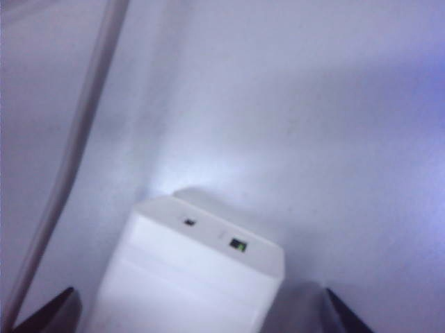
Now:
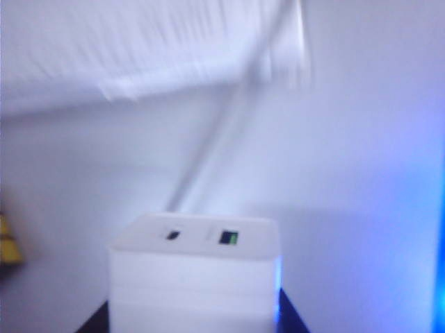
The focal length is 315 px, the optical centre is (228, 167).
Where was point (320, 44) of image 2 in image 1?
out of view
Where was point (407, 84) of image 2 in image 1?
out of view
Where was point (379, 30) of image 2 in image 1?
out of view
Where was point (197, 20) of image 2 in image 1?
out of view
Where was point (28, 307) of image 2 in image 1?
out of view
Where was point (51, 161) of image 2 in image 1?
out of view
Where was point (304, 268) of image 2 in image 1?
[353, 204]
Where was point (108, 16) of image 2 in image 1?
out of view
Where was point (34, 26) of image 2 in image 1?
out of view
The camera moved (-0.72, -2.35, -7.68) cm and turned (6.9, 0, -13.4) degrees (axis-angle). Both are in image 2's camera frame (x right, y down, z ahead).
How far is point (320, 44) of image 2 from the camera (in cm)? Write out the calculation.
In image 1: out of view, so can't triangulate
Depth by eye ≈ 18.4 cm
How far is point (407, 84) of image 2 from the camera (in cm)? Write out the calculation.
In image 1: out of view, so can't triangulate
Depth by eye ≈ 17.6 cm
